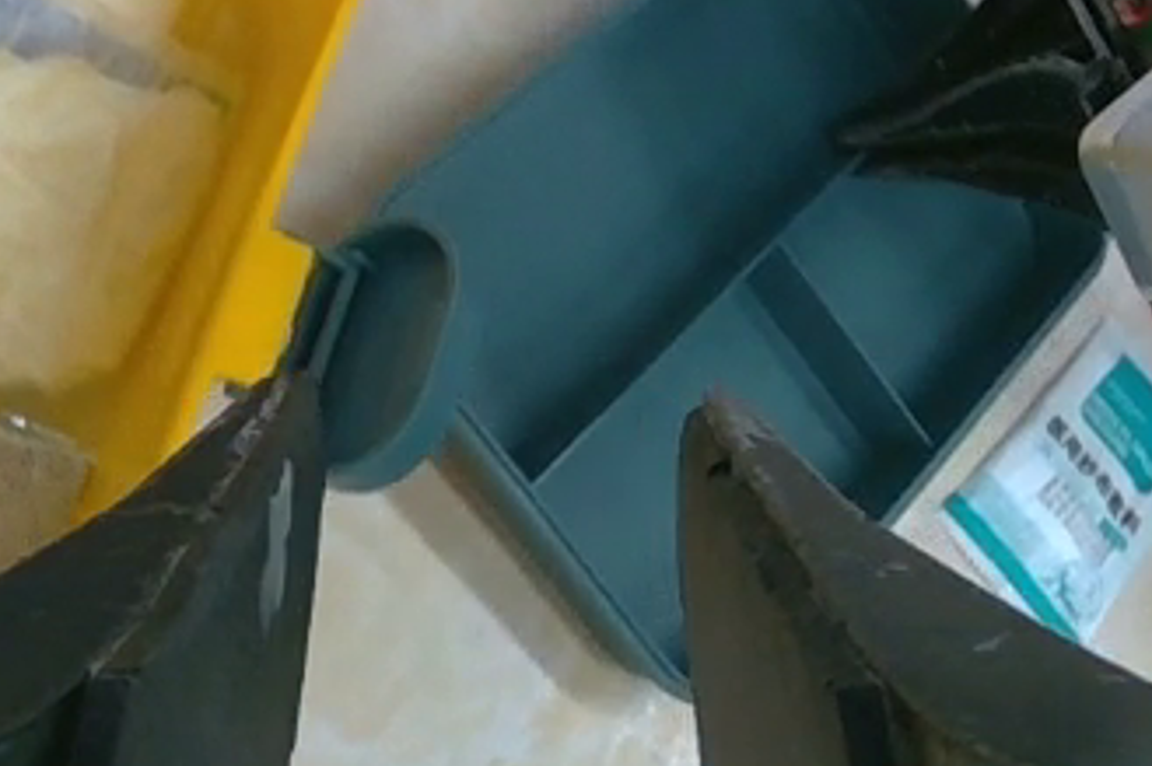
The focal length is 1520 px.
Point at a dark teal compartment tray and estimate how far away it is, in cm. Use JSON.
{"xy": [632, 257], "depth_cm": 43.0}
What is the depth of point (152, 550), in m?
0.100
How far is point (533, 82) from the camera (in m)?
0.418
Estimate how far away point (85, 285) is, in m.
0.335
